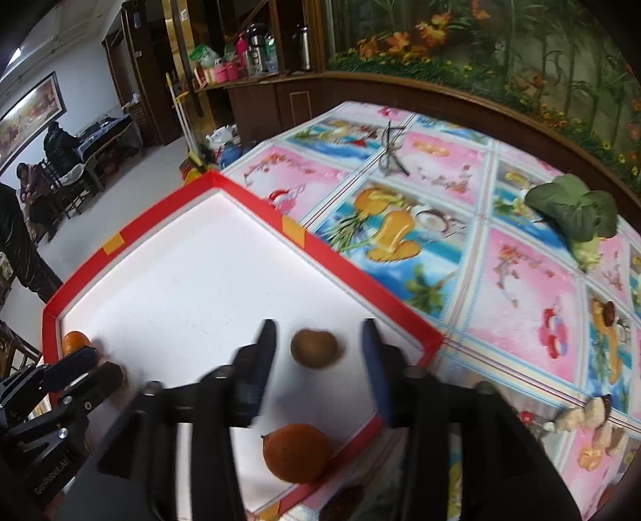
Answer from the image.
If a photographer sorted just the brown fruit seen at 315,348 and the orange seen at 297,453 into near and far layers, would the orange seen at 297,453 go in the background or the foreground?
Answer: the foreground
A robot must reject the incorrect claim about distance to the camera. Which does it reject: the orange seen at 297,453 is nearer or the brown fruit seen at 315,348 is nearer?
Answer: the brown fruit is nearer
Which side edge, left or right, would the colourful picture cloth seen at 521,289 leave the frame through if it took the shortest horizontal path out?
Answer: right
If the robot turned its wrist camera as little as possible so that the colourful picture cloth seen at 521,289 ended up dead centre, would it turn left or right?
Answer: right
